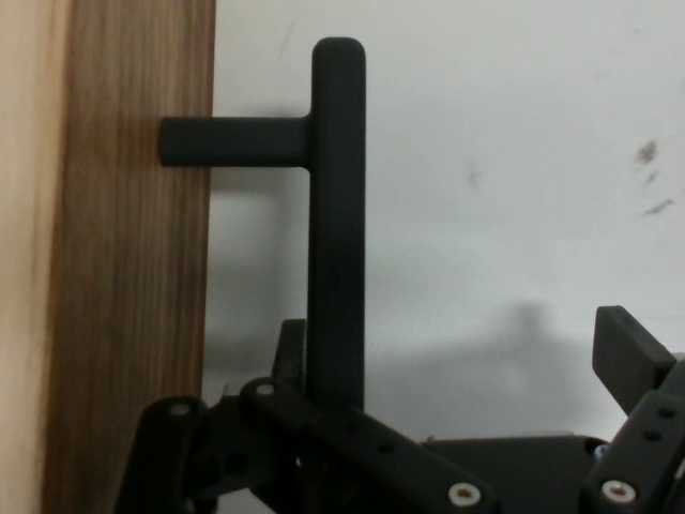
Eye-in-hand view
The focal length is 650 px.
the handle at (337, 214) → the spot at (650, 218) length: 0.126 m.
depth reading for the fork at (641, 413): No fork visible.
